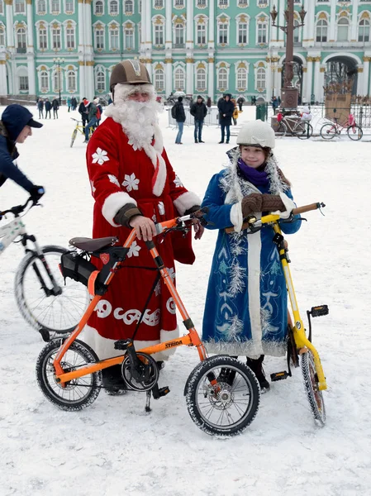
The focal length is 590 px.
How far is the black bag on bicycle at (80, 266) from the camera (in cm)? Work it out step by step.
Endpoints: (62, 254), (95, 270)
True span ~ 16.0 cm
Span in pixels = sqrt((95 - 62)**2 + (270 - 254)**2) = 37 px
Depth = focal length * true span / span in pixels = 590 * 16.0 / 37 = 255.1 cm
